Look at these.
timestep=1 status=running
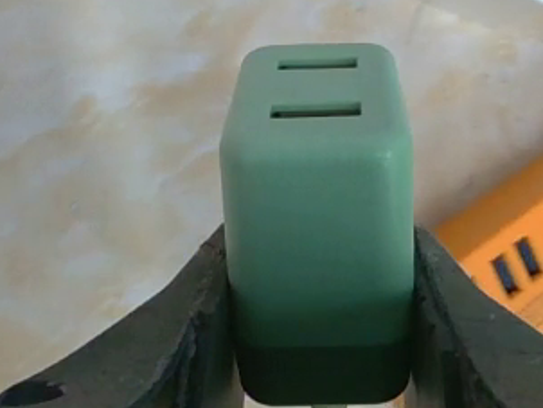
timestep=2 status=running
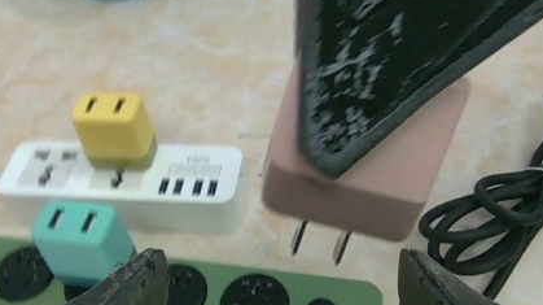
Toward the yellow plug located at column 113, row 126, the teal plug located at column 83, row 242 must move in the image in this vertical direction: up.
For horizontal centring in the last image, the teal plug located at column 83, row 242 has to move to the right.
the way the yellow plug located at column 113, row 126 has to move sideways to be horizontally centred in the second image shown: right.
